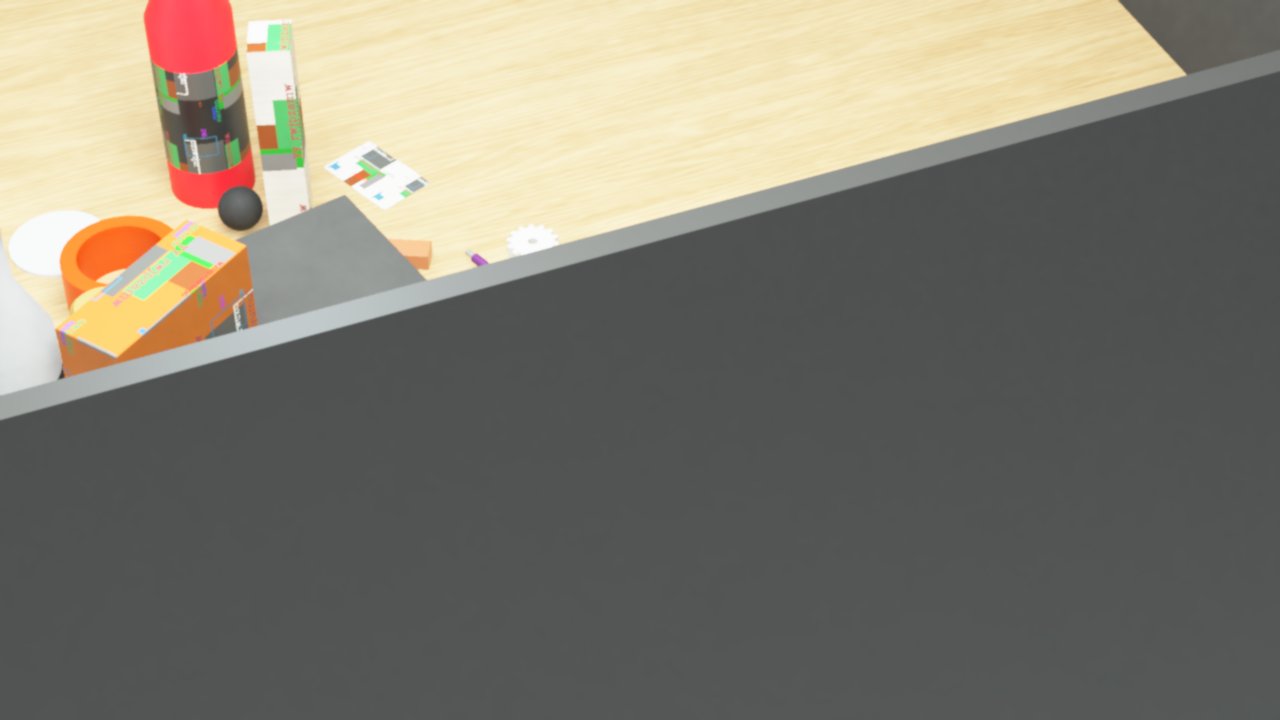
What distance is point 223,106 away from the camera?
238.4cm

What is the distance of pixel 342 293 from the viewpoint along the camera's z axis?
2.229 m

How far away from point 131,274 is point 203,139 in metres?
0.360

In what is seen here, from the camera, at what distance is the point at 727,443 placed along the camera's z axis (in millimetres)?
1800

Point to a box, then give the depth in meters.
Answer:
(279, 118), 2.337 meters

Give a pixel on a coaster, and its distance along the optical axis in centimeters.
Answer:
(45, 241), 241.4 centimeters

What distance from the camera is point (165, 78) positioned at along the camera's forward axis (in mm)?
2361

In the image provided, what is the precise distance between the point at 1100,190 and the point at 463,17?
1.021 meters

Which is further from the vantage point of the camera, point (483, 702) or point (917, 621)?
point (917, 621)

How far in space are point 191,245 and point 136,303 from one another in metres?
0.074

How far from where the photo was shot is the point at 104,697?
1726mm

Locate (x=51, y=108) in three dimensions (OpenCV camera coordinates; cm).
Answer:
(-55.0, -23.5, 256.3)

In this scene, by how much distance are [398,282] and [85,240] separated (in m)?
0.300

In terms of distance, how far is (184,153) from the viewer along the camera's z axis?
2411 mm

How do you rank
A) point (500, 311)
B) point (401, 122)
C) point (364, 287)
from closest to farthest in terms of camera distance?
point (500, 311) < point (364, 287) < point (401, 122)

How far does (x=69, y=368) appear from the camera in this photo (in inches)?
80.35

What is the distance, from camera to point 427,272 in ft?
7.818

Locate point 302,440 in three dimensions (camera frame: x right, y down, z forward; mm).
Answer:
(-203, 48, 1651)

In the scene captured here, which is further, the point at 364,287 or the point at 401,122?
the point at 401,122
